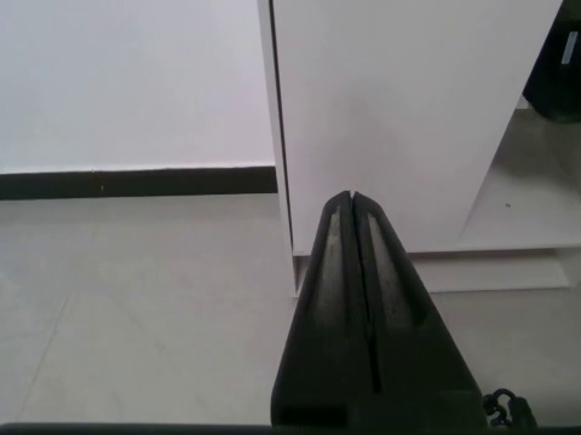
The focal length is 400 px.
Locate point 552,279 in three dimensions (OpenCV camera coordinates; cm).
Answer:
(38.8, 9.3, 55.5)

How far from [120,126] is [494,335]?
615mm

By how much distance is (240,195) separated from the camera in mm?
689

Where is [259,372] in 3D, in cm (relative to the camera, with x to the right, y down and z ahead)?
(-4.0, 19.9, 50.6)

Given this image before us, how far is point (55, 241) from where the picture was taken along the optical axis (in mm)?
649

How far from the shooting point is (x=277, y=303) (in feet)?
1.85

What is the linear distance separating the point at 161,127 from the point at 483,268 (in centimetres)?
52.5

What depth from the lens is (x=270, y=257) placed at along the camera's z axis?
61.1cm

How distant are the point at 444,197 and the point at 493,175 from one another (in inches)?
7.16

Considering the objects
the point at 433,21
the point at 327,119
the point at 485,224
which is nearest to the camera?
the point at 433,21

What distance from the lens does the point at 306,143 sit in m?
0.35

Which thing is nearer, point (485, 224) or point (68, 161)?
point (485, 224)

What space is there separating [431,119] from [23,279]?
2.014 ft

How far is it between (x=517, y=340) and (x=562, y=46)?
372mm

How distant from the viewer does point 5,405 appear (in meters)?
0.50

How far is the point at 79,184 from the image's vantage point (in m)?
0.67

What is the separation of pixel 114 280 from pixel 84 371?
5.18 inches

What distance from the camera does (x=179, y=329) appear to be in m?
0.55

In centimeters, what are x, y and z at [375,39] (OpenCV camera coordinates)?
(6.1, -12.8, 27.9)

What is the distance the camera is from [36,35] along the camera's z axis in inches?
19.96

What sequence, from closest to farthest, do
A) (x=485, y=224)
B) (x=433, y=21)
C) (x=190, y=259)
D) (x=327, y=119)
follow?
(x=433, y=21) < (x=327, y=119) < (x=485, y=224) < (x=190, y=259)

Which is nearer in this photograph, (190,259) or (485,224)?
(485,224)

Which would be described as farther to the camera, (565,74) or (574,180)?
(574,180)
